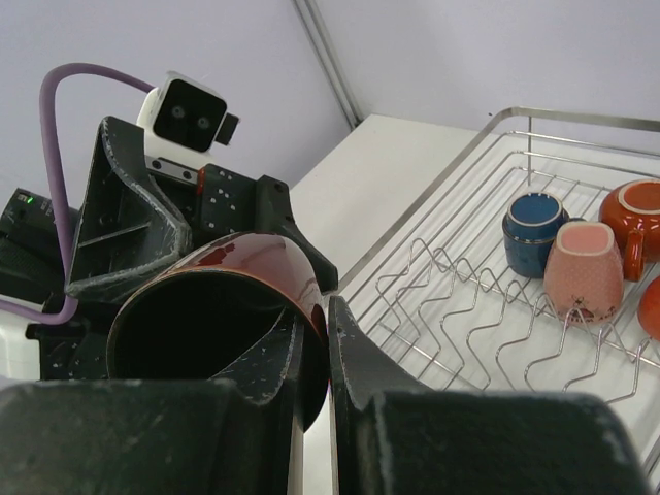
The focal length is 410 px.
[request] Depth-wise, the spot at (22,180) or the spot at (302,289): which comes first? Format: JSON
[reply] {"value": "spot at (302,289)"}
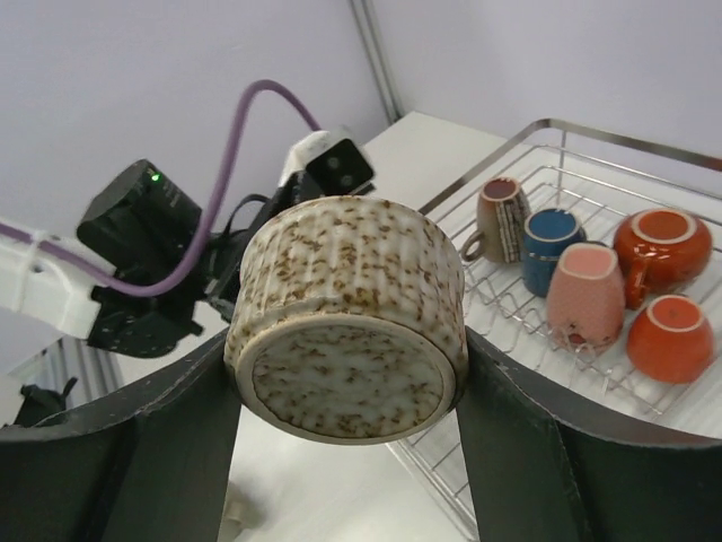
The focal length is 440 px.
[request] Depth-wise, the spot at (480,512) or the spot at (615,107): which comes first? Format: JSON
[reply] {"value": "spot at (480,512)"}
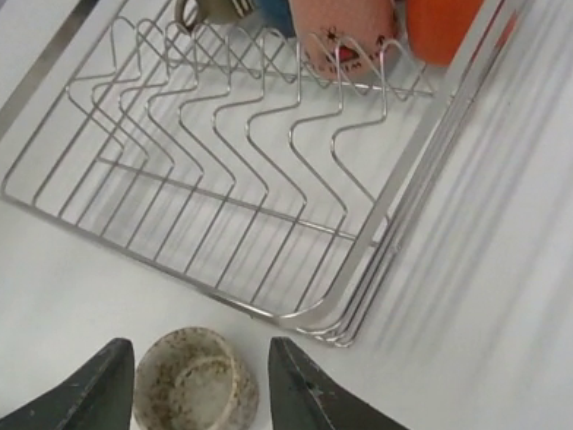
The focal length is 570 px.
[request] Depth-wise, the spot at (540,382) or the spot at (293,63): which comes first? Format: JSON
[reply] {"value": "spot at (540,382)"}
